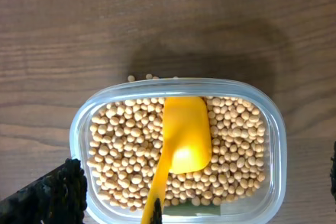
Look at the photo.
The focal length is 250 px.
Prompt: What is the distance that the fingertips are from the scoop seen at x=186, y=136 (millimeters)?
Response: That's about 86 mm.

